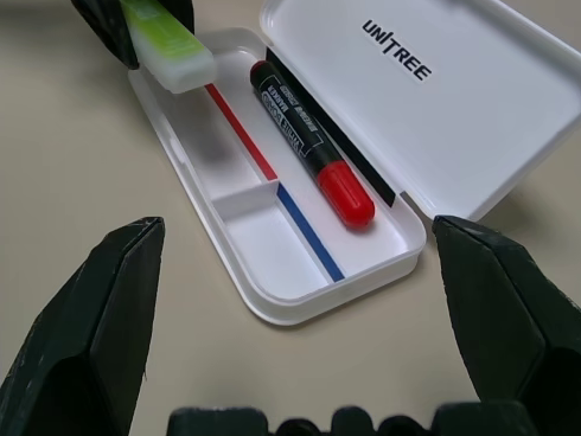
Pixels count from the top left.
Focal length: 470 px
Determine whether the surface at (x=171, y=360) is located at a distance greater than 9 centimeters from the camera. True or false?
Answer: true
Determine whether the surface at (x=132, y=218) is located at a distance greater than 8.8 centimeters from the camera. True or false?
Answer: true
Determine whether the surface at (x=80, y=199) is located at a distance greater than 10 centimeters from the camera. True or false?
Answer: true
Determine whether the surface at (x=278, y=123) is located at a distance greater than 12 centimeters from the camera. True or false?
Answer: true
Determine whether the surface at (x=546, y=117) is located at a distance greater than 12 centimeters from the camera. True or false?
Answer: true
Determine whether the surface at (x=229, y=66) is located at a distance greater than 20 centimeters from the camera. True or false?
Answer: true
